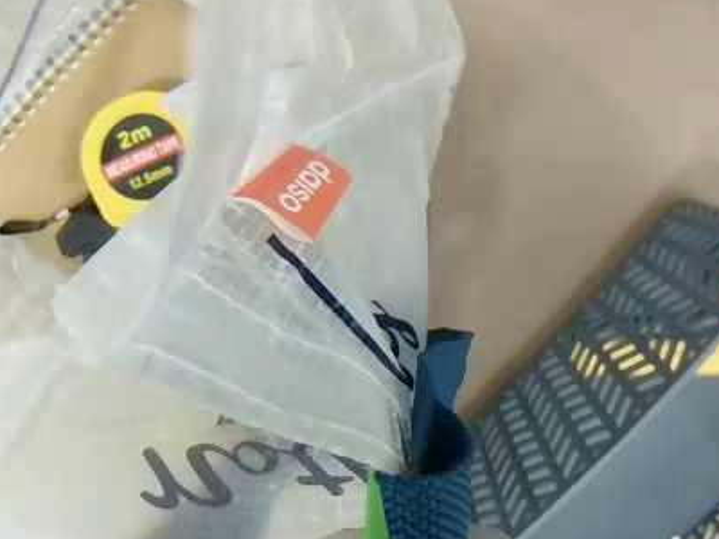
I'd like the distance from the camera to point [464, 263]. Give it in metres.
0.365
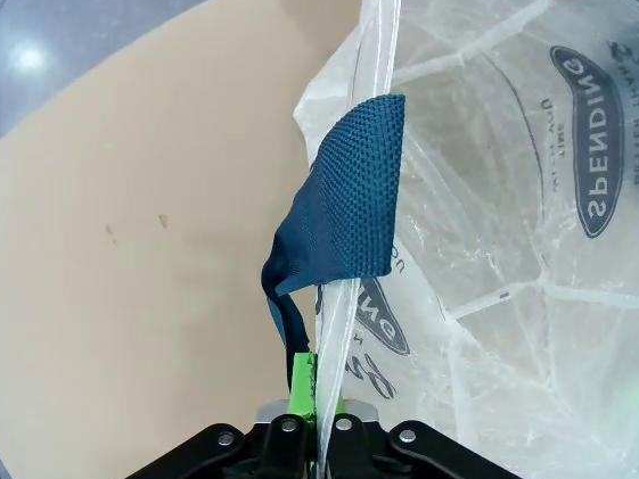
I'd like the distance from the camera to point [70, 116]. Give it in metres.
0.370
